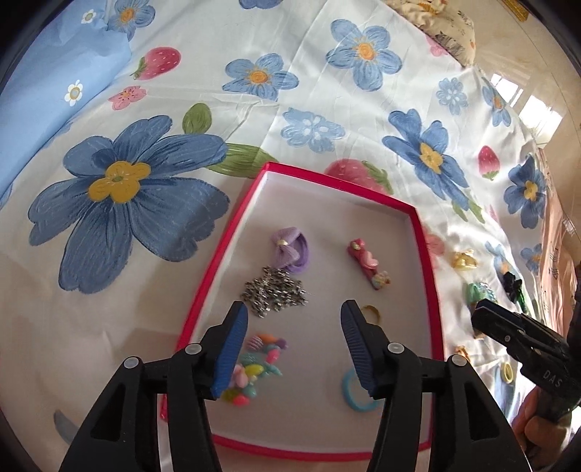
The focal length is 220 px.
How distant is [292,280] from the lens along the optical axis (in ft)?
0.66

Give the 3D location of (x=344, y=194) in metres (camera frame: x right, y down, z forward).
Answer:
(0.065, -0.072, 0.283)

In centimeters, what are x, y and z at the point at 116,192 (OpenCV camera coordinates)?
(-20.2, -6.4, 18.8)

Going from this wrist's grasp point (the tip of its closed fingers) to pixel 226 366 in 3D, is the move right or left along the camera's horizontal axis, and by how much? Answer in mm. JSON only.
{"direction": "left", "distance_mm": 26}

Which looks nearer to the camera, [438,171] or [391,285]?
[391,285]

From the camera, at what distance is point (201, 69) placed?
1.027 feet

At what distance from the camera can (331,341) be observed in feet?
0.58

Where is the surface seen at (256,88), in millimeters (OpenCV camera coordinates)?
(-71, -302, 339)

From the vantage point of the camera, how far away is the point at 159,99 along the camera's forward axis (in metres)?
0.28

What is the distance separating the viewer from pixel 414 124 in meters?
0.42

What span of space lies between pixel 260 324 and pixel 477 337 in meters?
0.29

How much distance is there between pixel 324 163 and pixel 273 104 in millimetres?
144

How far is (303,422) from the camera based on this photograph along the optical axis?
0.13 m

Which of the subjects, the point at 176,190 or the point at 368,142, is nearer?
the point at 176,190

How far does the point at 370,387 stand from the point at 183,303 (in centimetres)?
15.2

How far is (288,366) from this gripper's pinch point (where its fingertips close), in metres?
0.06

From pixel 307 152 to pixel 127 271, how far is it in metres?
0.30

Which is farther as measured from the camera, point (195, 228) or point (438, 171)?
point (438, 171)

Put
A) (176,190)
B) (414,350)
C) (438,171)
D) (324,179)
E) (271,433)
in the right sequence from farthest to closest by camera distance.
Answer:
(438,171), (324,179), (176,190), (414,350), (271,433)

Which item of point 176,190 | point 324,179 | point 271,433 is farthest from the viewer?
point 324,179

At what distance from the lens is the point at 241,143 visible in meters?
0.29

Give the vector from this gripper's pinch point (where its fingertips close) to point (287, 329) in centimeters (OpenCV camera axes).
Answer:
(-0.6, 3.2, 4.5)

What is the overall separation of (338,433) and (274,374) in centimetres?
7.3

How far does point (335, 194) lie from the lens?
0.929 ft

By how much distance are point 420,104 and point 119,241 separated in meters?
0.63

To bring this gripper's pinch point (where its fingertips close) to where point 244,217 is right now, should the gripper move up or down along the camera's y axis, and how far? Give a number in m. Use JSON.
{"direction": "up", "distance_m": 0.067}

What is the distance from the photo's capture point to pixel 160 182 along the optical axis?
0.21 m
